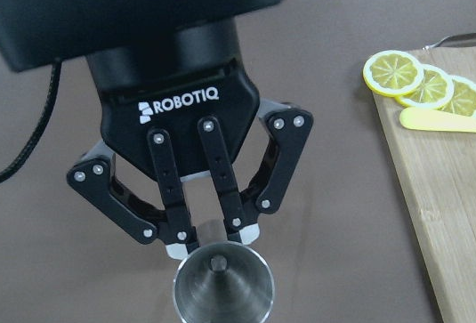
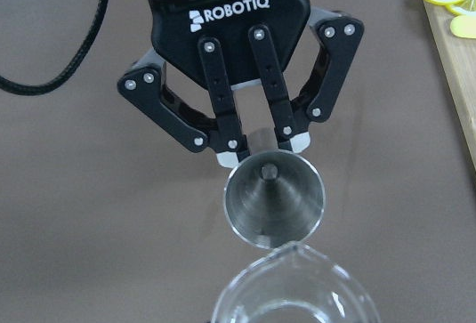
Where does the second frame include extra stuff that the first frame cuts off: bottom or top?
bottom
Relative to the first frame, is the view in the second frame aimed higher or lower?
lower
